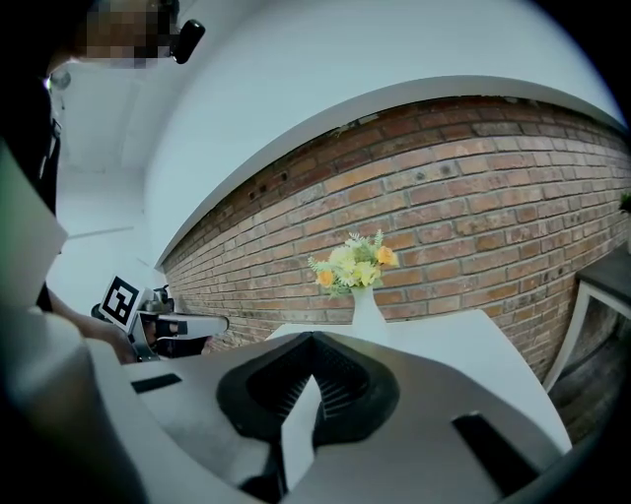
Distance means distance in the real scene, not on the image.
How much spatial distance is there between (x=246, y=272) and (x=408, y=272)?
702 mm

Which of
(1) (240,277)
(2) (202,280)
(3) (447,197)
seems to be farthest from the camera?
(2) (202,280)

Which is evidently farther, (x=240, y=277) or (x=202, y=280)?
(x=202, y=280)

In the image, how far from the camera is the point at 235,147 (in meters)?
0.445

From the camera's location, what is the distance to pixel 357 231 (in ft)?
1.514

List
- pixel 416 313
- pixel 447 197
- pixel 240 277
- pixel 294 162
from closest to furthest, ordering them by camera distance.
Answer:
1. pixel 447 197
2. pixel 416 313
3. pixel 294 162
4. pixel 240 277

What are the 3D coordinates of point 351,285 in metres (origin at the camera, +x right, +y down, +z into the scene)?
(0.074, 0.067, 0.309)

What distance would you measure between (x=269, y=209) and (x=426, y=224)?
56.5cm

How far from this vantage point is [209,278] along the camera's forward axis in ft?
2.966

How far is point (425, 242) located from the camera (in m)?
0.380

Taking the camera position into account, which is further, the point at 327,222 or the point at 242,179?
the point at 242,179

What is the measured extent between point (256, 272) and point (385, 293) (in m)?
0.561

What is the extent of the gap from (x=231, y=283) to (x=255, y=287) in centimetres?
21.2

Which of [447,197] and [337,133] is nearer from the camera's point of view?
[447,197]

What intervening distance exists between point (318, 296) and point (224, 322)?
1.319ft

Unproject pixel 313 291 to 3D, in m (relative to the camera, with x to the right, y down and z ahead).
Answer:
(-0.014, 0.146, 0.567)

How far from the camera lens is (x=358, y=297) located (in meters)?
0.340

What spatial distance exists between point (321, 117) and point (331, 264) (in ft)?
1.319

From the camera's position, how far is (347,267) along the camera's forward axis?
30.2 cm

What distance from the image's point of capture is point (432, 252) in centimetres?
37.5

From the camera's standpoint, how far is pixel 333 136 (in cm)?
42.8

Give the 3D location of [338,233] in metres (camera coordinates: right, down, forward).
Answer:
(0.073, -0.068, 0.488)

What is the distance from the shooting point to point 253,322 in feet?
2.515
